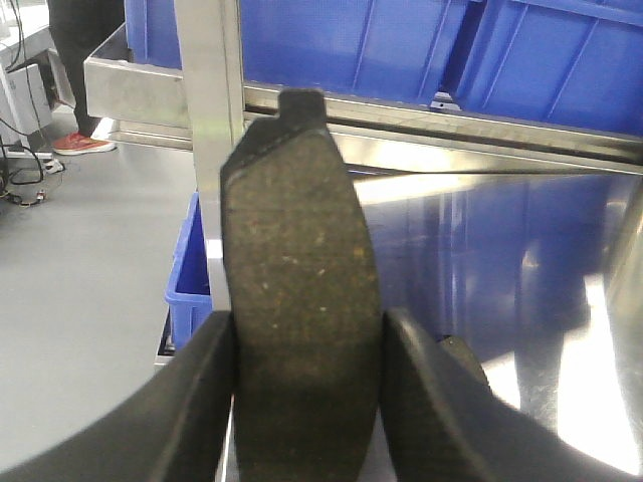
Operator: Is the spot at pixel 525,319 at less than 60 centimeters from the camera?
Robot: yes
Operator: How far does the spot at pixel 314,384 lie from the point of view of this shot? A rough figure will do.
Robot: 11 centimeters
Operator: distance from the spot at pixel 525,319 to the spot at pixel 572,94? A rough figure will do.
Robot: 42 centimeters
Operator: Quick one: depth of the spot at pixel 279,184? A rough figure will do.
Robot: 10 centimeters
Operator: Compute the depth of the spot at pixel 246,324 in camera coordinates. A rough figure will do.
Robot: 11 centimeters
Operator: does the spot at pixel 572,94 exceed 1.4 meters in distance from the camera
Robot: no
